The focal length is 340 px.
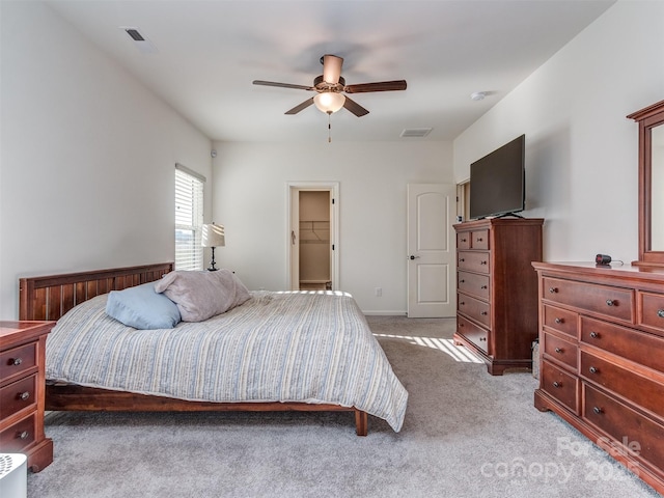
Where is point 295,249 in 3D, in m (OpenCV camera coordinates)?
(-0.58, 0.01, 5.43)

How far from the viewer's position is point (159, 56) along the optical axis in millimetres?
2830

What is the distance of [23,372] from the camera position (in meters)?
1.57

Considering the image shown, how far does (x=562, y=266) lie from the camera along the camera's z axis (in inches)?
79.1

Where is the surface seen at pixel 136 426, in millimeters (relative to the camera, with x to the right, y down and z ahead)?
(-1177, 1070, 2068)

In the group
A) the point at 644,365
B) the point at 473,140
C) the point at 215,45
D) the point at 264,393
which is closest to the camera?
the point at 644,365

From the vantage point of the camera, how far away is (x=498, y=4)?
87.7 inches

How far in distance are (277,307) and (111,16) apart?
2325mm

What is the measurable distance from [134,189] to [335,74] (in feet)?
6.90

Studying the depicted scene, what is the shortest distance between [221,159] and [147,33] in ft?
8.95

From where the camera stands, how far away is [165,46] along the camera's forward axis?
2.68 m

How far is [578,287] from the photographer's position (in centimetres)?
191

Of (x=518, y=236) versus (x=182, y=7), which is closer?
(x=182, y=7)

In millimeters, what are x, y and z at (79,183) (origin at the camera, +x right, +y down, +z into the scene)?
(-1841, -480, 2506)

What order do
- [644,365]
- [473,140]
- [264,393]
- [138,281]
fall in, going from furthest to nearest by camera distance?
[473,140], [138,281], [264,393], [644,365]

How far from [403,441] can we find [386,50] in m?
2.77

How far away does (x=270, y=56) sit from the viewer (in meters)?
2.81

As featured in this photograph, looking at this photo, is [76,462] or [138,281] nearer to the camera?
[76,462]

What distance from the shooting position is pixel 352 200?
5.26 metres

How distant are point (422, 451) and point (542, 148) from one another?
8.86 ft

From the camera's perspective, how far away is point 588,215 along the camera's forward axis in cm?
251

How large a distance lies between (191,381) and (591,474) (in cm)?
206

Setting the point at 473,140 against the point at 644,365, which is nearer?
the point at 644,365
